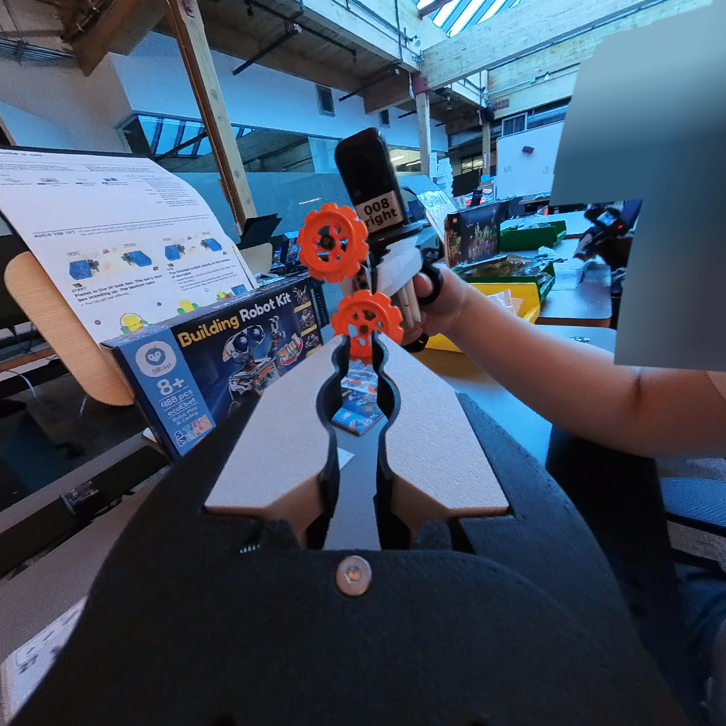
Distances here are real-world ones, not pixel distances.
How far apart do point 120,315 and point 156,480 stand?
25.5 centimetres

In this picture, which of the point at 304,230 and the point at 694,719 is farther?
the point at 694,719

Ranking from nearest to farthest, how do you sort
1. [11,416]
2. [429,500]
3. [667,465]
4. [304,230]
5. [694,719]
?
[429,500] < [304,230] < [694,719] < [667,465] < [11,416]

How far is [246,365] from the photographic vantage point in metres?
0.486

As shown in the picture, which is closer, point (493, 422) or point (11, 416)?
point (493, 422)

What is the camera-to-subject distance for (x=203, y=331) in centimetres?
42.4

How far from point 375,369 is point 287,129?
6181 millimetres

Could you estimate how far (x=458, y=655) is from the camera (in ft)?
0.137

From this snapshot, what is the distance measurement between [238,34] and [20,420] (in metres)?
5.360

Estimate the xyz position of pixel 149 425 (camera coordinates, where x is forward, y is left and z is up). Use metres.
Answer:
(0.410, 0.287, -0.085)

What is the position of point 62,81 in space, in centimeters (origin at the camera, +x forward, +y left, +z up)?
(325.5, 321.4, 300.4)

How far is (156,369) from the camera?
1.260 feet

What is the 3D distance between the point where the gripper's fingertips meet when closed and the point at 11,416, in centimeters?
210.5

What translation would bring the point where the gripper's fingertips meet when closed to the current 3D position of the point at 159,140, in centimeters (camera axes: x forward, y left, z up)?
(359.6, 250.1, 271.9)

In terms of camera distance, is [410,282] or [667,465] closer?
[410,282]

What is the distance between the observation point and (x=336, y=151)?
259mm

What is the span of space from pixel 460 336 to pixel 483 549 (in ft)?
1.006

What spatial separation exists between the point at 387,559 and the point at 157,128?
202.32 inches

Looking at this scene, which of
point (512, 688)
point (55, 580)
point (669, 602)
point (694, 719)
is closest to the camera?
point (512, 688)

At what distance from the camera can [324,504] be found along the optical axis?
0.074 metres

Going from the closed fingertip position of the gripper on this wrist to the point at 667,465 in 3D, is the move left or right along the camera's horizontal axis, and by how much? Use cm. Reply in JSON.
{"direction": "right", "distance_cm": 115.4}

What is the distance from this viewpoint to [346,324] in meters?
0.157

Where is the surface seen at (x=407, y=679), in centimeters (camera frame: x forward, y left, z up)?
(4.0, -0.6, -4.2)

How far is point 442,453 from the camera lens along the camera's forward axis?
2.98 inches

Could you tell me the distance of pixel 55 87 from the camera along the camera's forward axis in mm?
3221

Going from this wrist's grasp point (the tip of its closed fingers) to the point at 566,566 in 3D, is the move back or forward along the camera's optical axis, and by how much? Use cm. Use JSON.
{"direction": "back", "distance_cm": 9.8}

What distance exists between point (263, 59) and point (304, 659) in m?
6.360
